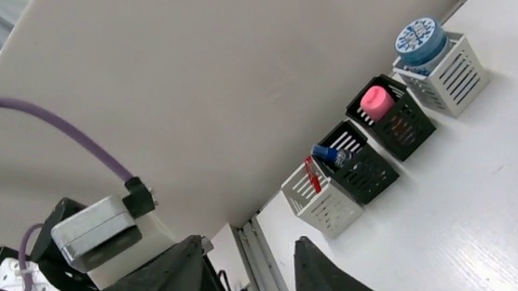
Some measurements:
### How much jaw opening does the pink block require?
1. 2cm
2. 4cm
2.

### Can you tell how far the white slotted box is from the camera?
1. 112cm
2. 52cm
2.

### Who is nearer to the camera, the blue-white tin or the blue-capped bottle?
1. the blue-capped bottle
2. the blue-white tin
2.

### Give me the depth of the pink block.
1. 37cm
2. 54cm
2.

